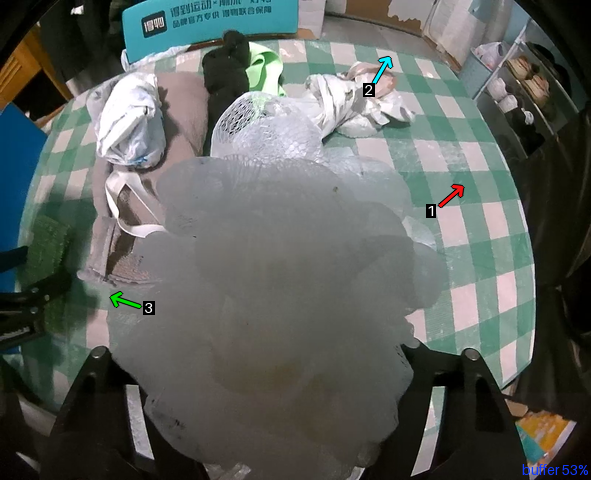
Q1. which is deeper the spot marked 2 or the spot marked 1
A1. I think the spot marked 2.

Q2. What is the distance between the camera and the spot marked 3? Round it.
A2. About 0.14 m from the camera.

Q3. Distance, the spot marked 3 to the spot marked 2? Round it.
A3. The distance is about 0.38 m.

